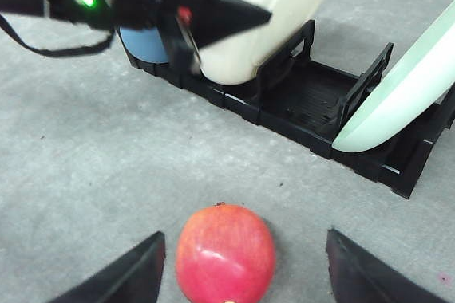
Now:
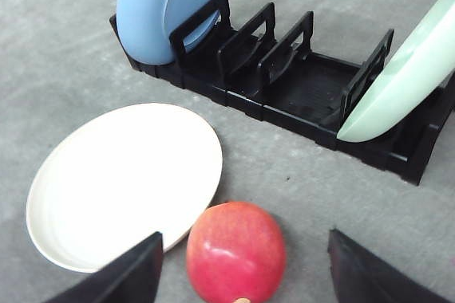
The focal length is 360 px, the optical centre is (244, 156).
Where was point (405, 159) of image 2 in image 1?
[398, 172]
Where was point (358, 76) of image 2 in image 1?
[356, 88]
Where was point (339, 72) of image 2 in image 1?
[337, 81]
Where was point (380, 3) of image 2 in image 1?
[380, 17]
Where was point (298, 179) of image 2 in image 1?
[291, 185]
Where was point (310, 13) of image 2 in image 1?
[312, 21]
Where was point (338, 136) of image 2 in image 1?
[333, 145]
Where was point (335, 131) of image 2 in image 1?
[330, 140]
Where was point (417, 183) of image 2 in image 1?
[407, 197]
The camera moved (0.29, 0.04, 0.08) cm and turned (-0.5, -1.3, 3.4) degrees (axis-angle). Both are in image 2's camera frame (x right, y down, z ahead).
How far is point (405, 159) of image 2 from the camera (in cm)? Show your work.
In image 1: (398, 172)
Lens distortion: small
Without the rotation = (398, 172) rotated by (0.5, 1.3, -3.4) degrees = (408, 160)
Disparity in x = 408 − 405 = 3 px, too small to triangulate
Depth ≈ 32.4 cm
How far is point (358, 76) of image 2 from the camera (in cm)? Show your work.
In image 1: (356, 88)
Lens distortion: small
Without the rotation = (356, 88) rotated by (0.5, 1.3, -3.4) degrees = (361, 77)
Disparity in x = 361 − 358 = 3 px, too small to triangulate
Depth ≈ 32.6 cm
